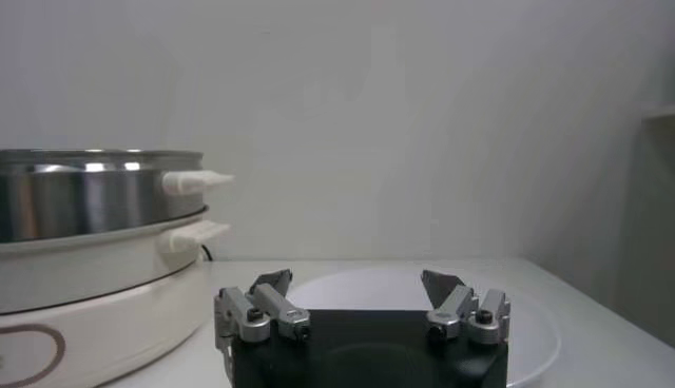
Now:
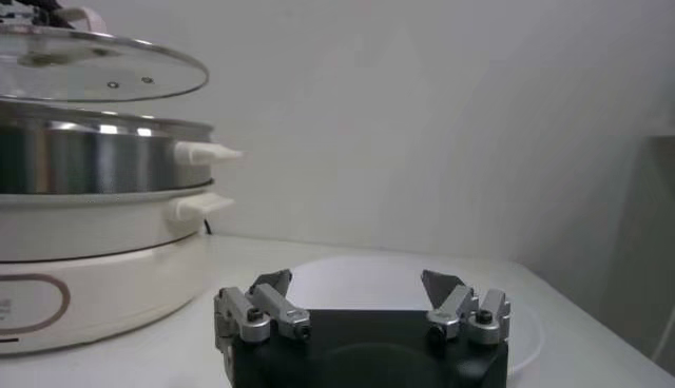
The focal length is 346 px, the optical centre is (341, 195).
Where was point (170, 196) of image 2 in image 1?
[163, 228]
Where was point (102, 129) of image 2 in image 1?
[88, 167]
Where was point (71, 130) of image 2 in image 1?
[56, 172]
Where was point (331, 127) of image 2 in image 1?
[322, 142]
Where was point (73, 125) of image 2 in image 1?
[57, 167]
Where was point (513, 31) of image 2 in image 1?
[493, 30]
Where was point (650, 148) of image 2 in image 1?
[642, 133]
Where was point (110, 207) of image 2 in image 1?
[101, 246]
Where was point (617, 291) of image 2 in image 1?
[627, 280]
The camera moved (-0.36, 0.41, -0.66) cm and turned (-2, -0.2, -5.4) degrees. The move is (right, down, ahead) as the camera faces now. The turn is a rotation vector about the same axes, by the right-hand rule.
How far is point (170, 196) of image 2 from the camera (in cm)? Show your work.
In image 1: (163, 228)
Lens distortion: small
Without the rotation = (163, 228) rotated by (2, 0.2, 5.4) degrees = (163, 199)
Parallax in x = 163 − 170 = -7 px, too small to triangulate
Depth ≈ 36.1 cm
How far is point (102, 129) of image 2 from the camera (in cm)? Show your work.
In image 1: (88, 167)
Lens distortion: small
Without the rotation = (88, 167) rotated by (2, 0.2, 5.4) degrees = (93, 131)
Parallax in x = 93 − 102 = -9 px, too small to triangulate
Depth ≈ 30.3 cm
